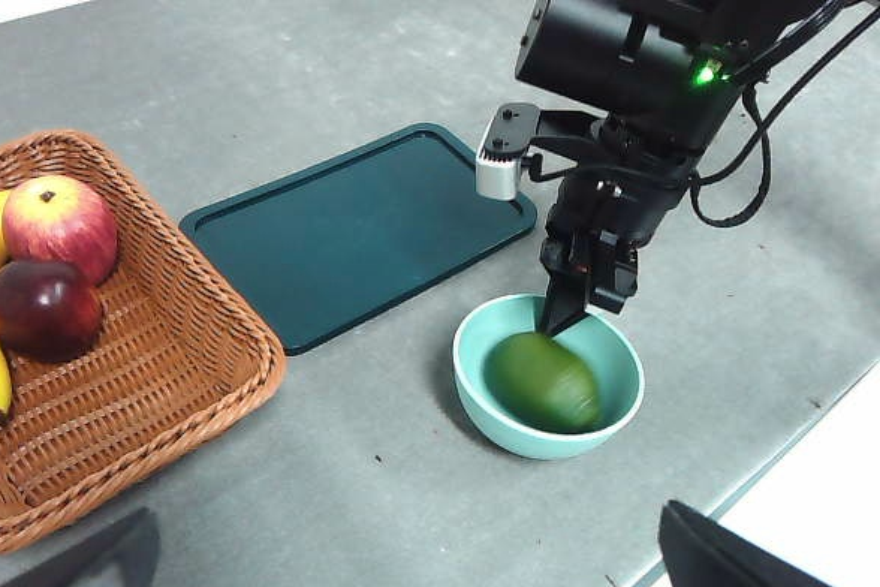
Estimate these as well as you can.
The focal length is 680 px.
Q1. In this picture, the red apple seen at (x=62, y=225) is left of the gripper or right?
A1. Left.

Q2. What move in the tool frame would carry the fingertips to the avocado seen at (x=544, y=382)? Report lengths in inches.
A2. 3.2 in to the right / 3.6 in down / 11.3 in forward.

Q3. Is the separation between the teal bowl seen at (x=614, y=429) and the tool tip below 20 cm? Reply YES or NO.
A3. NO.

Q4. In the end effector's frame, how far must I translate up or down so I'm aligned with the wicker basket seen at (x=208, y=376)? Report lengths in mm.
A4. 97 mm down.

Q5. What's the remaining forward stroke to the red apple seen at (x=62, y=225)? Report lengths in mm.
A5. About 335 mm.

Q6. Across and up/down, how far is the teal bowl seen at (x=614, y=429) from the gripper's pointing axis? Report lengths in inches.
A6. 4.6 in to the right / 4.2 in down.

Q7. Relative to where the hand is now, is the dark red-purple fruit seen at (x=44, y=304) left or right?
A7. Left.

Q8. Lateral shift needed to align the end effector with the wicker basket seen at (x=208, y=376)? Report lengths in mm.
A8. 136 mm to the left.

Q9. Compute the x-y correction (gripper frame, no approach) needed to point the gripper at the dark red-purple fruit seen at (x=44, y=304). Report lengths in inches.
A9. 8.7 in to the left / 1.6 in down.

